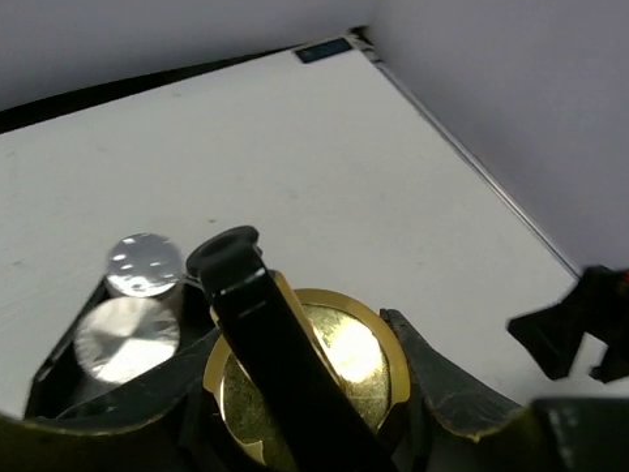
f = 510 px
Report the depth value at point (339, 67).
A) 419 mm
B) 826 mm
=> B
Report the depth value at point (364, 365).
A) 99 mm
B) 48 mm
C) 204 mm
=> A
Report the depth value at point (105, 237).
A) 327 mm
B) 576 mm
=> B
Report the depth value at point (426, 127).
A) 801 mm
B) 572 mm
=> A
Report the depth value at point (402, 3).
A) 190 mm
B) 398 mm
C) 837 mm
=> C
